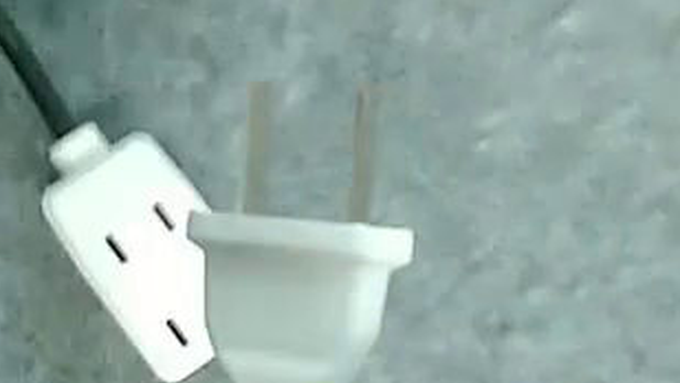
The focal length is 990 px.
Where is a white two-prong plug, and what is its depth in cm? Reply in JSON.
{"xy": [298, 289], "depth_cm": 11.2}
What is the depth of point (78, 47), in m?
0.223
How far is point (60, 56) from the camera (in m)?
0.222
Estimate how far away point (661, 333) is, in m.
0.243
